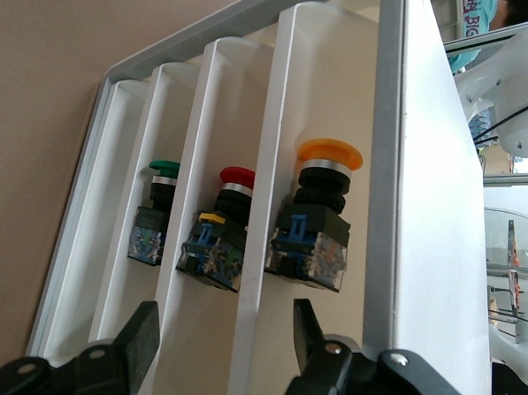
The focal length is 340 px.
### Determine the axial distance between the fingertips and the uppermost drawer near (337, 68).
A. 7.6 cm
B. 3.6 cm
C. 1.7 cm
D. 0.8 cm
A

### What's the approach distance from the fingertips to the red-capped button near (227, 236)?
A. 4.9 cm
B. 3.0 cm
A

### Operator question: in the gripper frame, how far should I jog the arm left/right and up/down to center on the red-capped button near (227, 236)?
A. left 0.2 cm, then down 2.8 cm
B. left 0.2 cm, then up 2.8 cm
B

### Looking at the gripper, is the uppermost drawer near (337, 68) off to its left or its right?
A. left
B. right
B

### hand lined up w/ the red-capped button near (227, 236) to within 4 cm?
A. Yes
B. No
A

